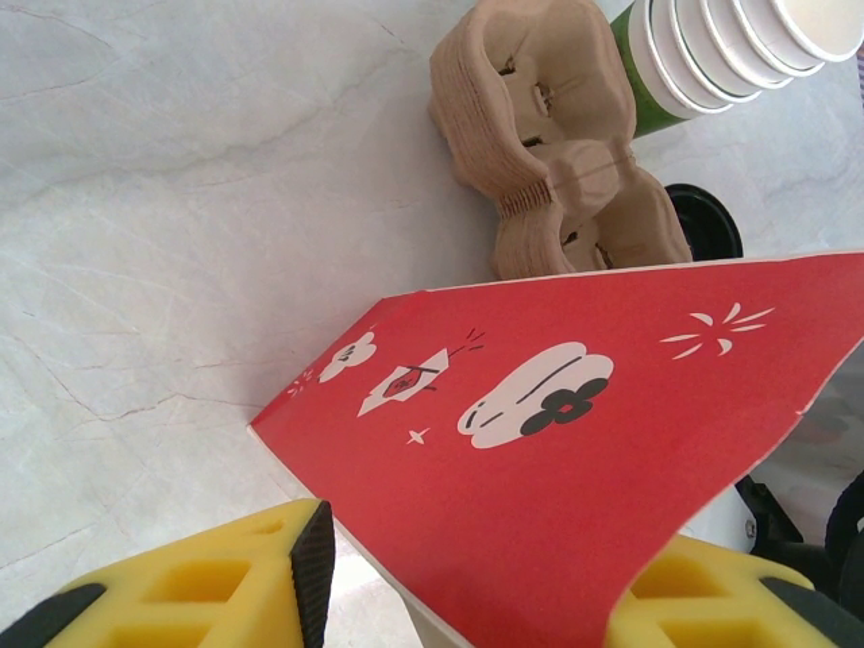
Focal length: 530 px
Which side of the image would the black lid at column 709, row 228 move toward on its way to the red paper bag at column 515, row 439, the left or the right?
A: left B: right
A

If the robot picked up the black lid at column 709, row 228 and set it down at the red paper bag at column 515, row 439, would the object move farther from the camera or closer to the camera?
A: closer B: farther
A

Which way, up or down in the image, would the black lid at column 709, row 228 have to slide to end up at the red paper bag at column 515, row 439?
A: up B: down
B

